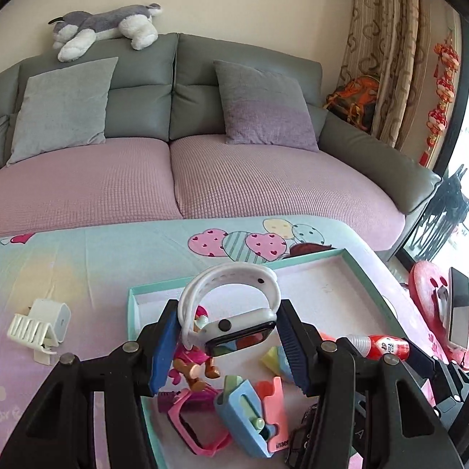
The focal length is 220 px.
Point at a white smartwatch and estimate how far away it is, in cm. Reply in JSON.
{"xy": [241, 331], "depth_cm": 9.5}
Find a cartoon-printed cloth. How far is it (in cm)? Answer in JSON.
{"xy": [142, 254], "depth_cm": 27.7}
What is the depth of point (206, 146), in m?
0.65
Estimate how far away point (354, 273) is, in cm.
27.7
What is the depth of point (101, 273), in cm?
24.3
